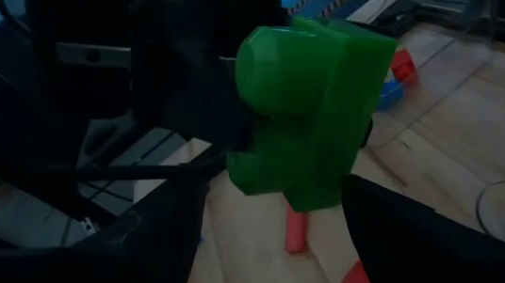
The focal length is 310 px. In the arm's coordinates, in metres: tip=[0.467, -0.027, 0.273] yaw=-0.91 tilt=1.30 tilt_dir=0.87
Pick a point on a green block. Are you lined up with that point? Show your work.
Green block: pixel (312, 65)
Going straight down, the gripper lands at: (275, 184)
Error right in the image: about 0.032 m
Error up in the image: about 0.003 m
Image right, in the arm's axes = (cos(yaw), sin(yaw)) = (cos(-0.91), sin(-0.91)) = (0.614, -0.790)
Image up, in the arm's axes = (-sin(yaw), cos(yaw)) = (0.790, 0.614)
Move = error right * image right + error up * image up = 0.032 * (0.614, -0.790) + 0.003 * (0.790, 0.614) = (0.022, -0.023) m
Target = tip + move = (0.467, -0.027) + (0.022, -0.023) = (0.489, -0.050) m
Length of the move = sqrt(0.022^2 + (-0.023)^2) = 0.032 m
Lined up (within 0.02 m)? 0.032 >= 0.02, so no
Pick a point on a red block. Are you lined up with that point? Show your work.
Red block: pixel (401, 64)
Going straight down, the gripper lands at: (275, 184)
Error right in the image: about 0.106 m
Error up in the image: about 0.355 m
Image right, in the arm's axes = (cos(yaw), sin(yaw)) = (cos(-0.91), sin(-0.91)) = (0.614, -0.790)
Image up, in the arm's axes = (-sin(yaw), cos(yaw)) = (0.790, 0.614)
Move = error right * image right + error up * image up = 0.106 * (0.614, -0.790) + 0.355 * (0.790, 0.614) = (0.346, 0.134) m
Target = tip + move = (0.467, -0.027) + (0.346, 0.134) = (0.813, 0.107) m
Length of the move = sqrt(0.346^2 + 0.134^2) = 0.371 m
Lined up (within 0.02 m)? 0.371 >= 0.02, so no
